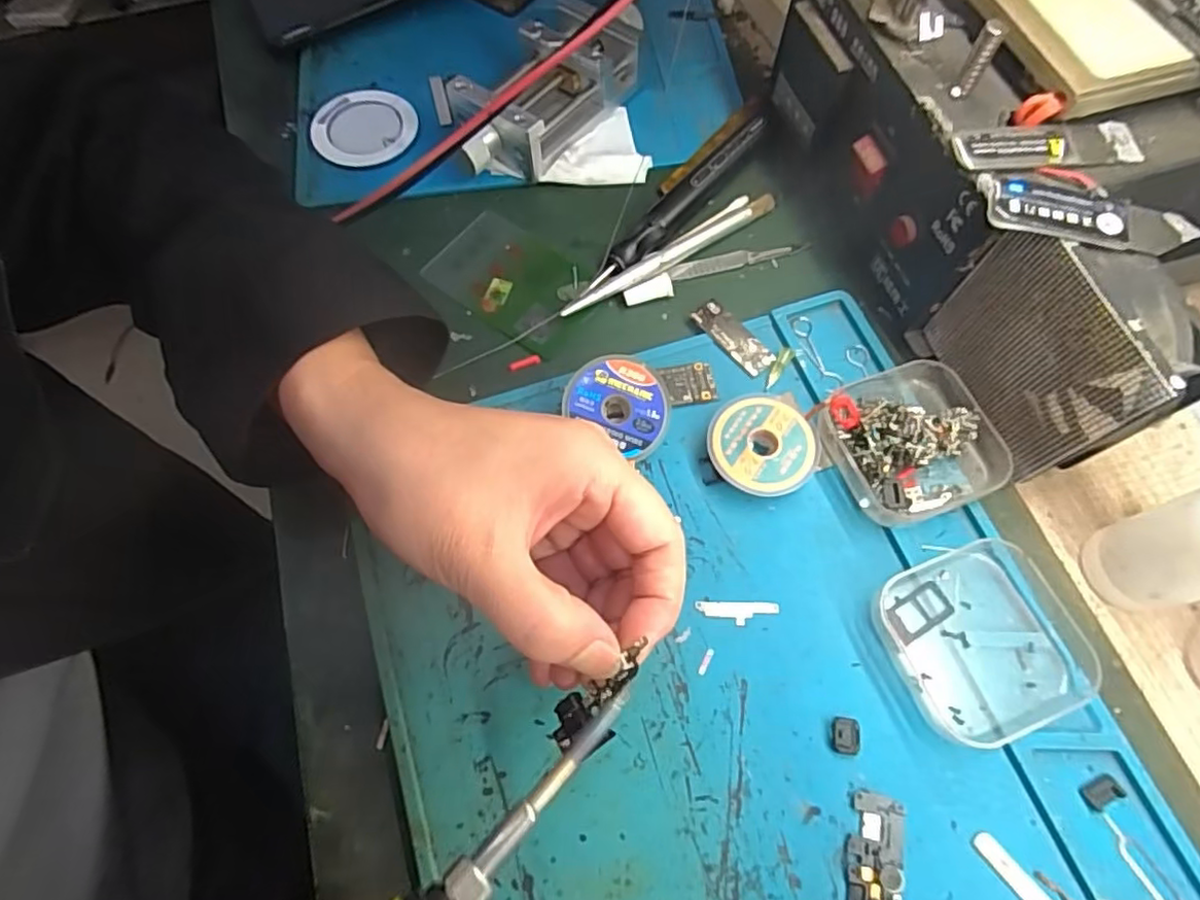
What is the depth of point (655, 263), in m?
0.32
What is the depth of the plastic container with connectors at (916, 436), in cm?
27.2
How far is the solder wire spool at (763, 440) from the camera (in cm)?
27.6
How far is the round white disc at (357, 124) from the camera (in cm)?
36.2
